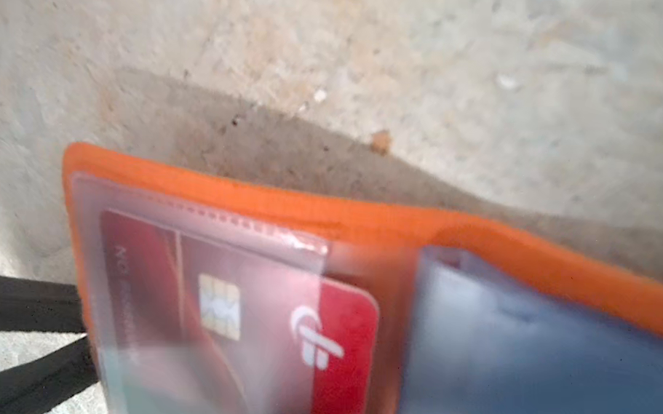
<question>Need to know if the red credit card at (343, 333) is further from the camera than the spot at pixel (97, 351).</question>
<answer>no</answer>
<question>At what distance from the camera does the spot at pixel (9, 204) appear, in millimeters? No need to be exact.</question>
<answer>148 mm</answer>
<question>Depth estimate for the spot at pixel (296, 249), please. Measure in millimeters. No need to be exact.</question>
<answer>73 mm</answer>
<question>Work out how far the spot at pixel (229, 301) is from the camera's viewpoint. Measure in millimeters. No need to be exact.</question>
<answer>81 mm</answer>
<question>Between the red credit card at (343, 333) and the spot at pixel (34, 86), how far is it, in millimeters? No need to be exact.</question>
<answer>105 mm</answer>
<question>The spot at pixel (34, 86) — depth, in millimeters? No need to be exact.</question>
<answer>122 mm</answer>
